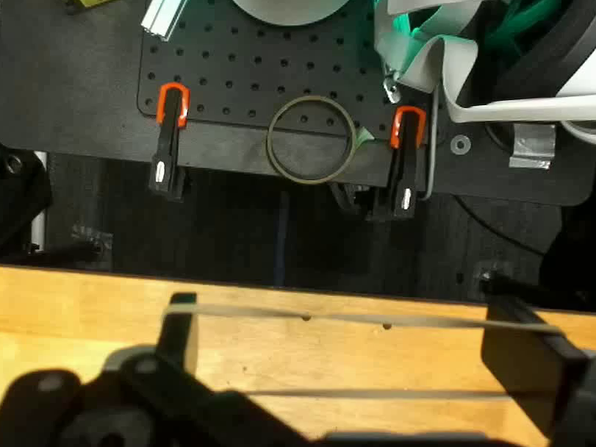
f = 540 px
Input: depth of the surface at x=309, y=195
Use feet. Number only.
Output: 4.5
Input: Tell me the distance from the camera to the tape roll at x=274, y=139. Use feet. Number only.
Output: 1.8
Input: delta depth the surface at x=184, y=251 vs the surface at x=225, y=51? Use feet. Number only.
Output: 2.7
Input: depth of the surface at x=461, y=284
Use feet. Number only.
Output: 4.6
Input: What is the depth value of the surface at x=296, y=237? Use feet. Number only.
Output: 4.5
Input: Quick one: depth of the black side bench at x=76, y=84? Use feet. Number only.
Output: 1.8
Input: Depth comparison between the surface at x=372, y=258 and the surface at x=9, y=120: which is farther?
Output: surface at x=372, y=258
